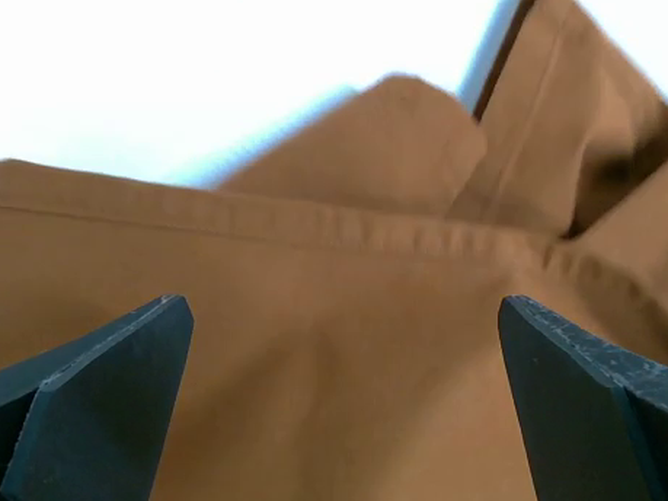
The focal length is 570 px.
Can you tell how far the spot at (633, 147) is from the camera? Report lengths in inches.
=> 12 in
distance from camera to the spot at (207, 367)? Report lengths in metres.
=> 0.20 m
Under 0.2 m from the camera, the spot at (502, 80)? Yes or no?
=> no
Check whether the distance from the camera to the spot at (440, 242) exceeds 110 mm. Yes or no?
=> yes
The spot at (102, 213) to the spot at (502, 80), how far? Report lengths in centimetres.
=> 20 cm
